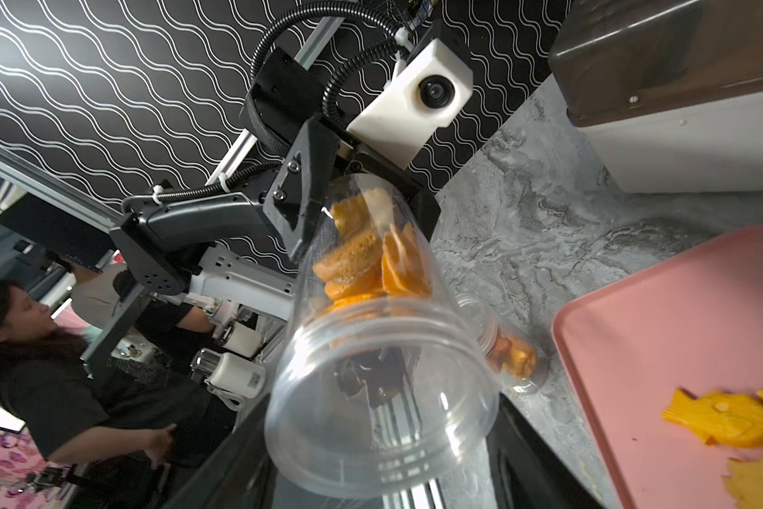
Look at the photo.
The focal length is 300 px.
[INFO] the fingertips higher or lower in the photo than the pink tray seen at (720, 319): lower
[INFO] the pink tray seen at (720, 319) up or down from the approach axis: down
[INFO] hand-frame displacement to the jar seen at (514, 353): 140 millimetres to the right / 165 millimetres down / 185 millimetres forward
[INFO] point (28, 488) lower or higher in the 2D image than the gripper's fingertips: lower
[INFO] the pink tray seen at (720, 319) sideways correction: 298 millimetres to the right
